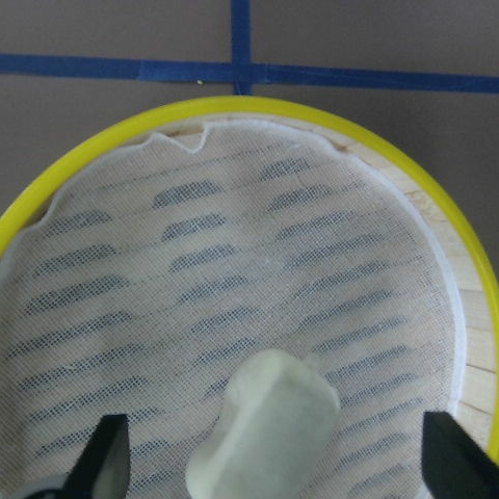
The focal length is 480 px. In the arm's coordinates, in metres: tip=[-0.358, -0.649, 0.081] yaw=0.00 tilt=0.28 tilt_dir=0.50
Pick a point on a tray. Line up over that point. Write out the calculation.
Tray: pixel (232, 104)
Spot straight below the gripper: (235, 387)
Error right in the image ≈ -0.007 m
Error up in the image ≈ 0.114 m
Image right, in the arm's axes = (cos(yaw), sin(yaw)) = (cos(0.00), sin(0.00)) = (1.000, 0.000)
Image up, in the arm's axes = (-sin(yaw), cos(yaw)) = (0.000, 1.000)
Move = error right × image right + error up × image up = -0.007 × (1.000, 0.000) + 0.114 × (0.000, 1.000) = (-0.007, 0.114) m
New position = tip + move = (-0.358, -0.649) + (-0.007, 0.114) = (-0.365, -0.535) m
Length of the move = √((-0.007)² + 0.114²) = 0.114 m
Lined up to begin with (within 0.02 m)? 0.114 ≥ 0.02, so no
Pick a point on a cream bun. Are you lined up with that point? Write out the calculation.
Cream bun: pixel (263, 415)
Spot straight below the gripper: (235, 387)
Error right in the image ≈ 0.010 m
Error up in the image ≈ -0.011 m
Image right, in the arm's axes = (cos(yaw), sin(yaw)) = (cos(0.00), sin(0.00)) = (1.000, 0.000)
Image up, in the arm's axes = (-sin(yaw), cos(yaw)) = (0.000, 1.000)
Move = error right × image right + error up × image up = 0.010 × (1.000, 0.000) + (-0.011) × (0.000, 1.000) = (0.010, -0.011) m
New position = tip + move = (-0.358, -0.649) + (0.010, -0.011) = (-0.348, -0.660) m
Length of the move = √(0.010² + (-0.011)²) = 0.015 m
Lined up (within 0.02 m)? 0.015 < 0.02, so yes
